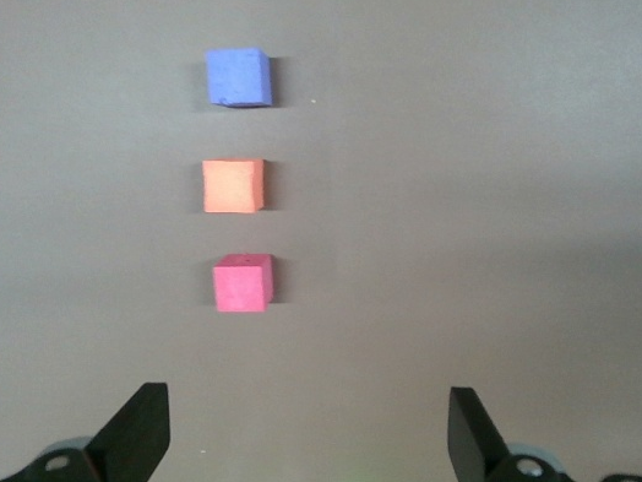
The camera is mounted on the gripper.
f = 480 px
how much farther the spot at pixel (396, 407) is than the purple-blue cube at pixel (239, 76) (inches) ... 5.4
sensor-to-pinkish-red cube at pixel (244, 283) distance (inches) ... 23.2
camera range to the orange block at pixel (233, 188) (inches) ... 22.1
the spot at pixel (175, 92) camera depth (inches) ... 23.7
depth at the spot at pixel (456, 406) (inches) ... 5.6
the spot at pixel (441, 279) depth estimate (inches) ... 24.6
